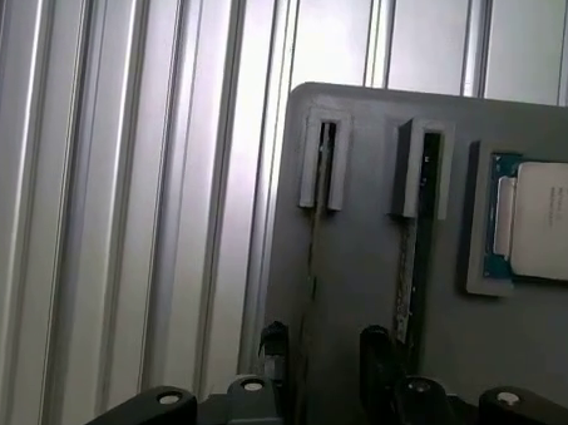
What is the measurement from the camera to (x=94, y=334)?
0.673ft

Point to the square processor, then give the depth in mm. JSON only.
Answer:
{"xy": [563, 221], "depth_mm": 177}

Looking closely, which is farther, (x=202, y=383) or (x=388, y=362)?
(x=202, y=383)

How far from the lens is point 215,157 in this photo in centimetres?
20.4

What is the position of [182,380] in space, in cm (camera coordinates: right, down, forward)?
(-4.2, 6.9, 20.4)

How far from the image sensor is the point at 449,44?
0.656ft

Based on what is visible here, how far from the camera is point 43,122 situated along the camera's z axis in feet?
0.675

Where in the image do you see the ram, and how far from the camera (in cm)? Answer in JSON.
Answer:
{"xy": [321, 194], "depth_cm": 16.9}

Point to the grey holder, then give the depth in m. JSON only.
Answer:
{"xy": [536, 357], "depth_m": 0.191}

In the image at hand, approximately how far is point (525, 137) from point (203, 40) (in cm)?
13.5

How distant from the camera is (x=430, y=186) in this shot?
17.1 centimetres

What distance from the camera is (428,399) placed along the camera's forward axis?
0.102 meters

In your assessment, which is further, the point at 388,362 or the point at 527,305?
the point at 527,305

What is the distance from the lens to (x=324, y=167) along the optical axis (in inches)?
6.74

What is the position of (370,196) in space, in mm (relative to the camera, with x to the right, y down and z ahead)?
(34, -6, 192)

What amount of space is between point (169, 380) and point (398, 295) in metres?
0.099

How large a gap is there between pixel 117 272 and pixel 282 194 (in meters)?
0.077

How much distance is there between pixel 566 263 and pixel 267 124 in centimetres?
12.5

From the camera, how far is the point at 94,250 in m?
0.205

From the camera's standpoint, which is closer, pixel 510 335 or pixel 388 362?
pixel 388 362
